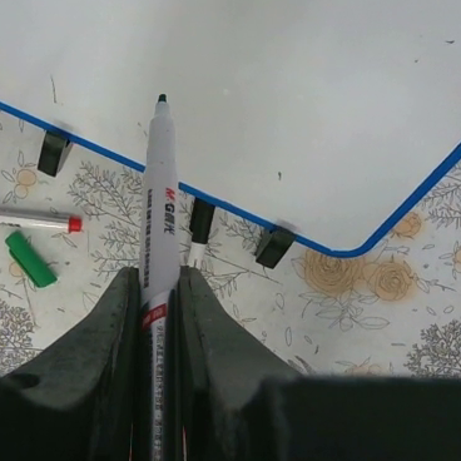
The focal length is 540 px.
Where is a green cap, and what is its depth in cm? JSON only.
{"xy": [40, 274], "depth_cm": 35.3}
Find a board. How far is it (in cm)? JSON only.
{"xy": [342, 31], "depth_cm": 24.4}
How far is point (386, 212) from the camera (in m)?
0.307
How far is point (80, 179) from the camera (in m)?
0.363
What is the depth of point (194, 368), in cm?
8.2
